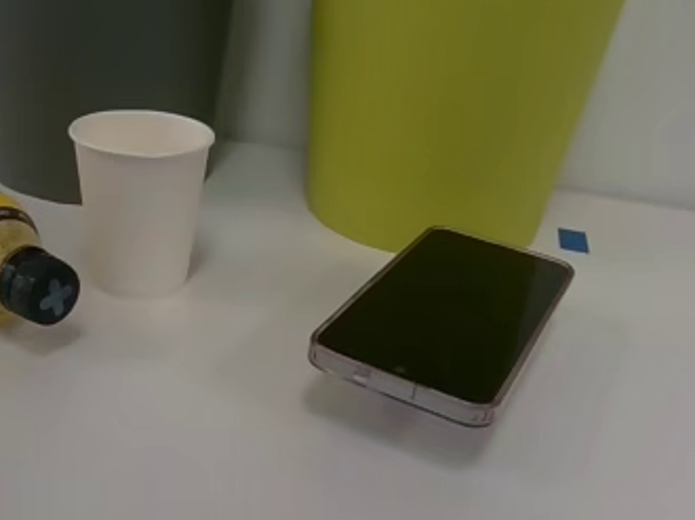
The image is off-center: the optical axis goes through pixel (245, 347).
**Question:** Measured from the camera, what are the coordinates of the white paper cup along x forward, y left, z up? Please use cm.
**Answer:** 39.9, 4.9, 7.1

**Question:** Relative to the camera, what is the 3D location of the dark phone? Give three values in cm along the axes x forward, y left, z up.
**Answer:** 35.7, -8.7, 0.9

